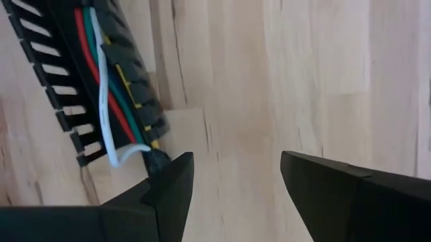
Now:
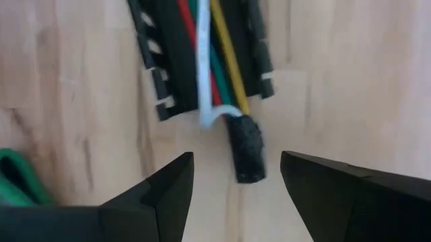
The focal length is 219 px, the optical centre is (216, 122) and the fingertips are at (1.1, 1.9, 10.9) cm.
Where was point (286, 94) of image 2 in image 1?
[188, 125]
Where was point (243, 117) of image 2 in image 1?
[152, 150]
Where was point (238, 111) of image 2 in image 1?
[147, 147]
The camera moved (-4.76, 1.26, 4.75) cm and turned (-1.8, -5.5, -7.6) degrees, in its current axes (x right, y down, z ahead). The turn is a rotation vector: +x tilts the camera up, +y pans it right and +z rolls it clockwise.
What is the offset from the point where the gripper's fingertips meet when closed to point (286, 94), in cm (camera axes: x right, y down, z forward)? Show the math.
Match in image 1: (188, 125)
Lens distortion: small
With the camera's turn undone = (188, 125) rotated by (1.8, 5.5, 7.6) degrees = (209, 116)
Parallax in x = 209 - 286 = -77 px
Pixels from centre = 209 - 216 = -7 px
Depth = (focal length * move right - pixels from centre * move ahead) / parallax = (219 * (-4.76) - (-7) * 4.75) / (-77) = (-1042.44 - (-33.25)) / (-77) = -1009.19 / (-77) = 13.1 cm
Right of the camera = (x - centre x) * depth / focal length = (286 - 216) * 13.1 / 219 = 4.2 cm
Down from the camera = (y - centre y) * depth / focal length = (94 - 122) * 13.1 / 219 = -1.7 cm
Offset = (right, down, depth) - fingertips = (4.2, -1.7, 13.1) - (1.1, 1.9, 10.9) = (3.1, -3.6, 2.2) cm
Between the fingers? no
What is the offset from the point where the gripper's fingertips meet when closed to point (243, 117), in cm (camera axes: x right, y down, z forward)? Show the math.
Match in image 1: (152, 150)
Lens distortion: small
With the camera's turn undone = (152, 150) rotated by (1.8, 5.5, 7.6) degrees = (172, 135)
Parallax in x = 172 - 243 = -71 px
Pixels from centre = 172 - 216 = -44 px
Depth = (focal length * move right - pixels from centre * move ahead) / parallax = (219 * (-4.76) - (-44) * 4.75) / (-71) = (-1042.44 - (-209)) / (-71) = -833.44 / (-71) = 11.7 cm
Right of the camera = (x - centre x) * depth / focal length = (243 - 216) * 11.7 / 219 = 1.4 cm
Down from the camera = (y - centre y) * depth / focal length = (117 - 122) * 11.7 / 219 = -0.3 cm
Offset = (right, down, depth) - fingertips = (1.4, -0.3, 11.7) - (1.1, 1.9, 10.9) = (0.3, -2.2, 0.8) cm
Between the fingers? maybe
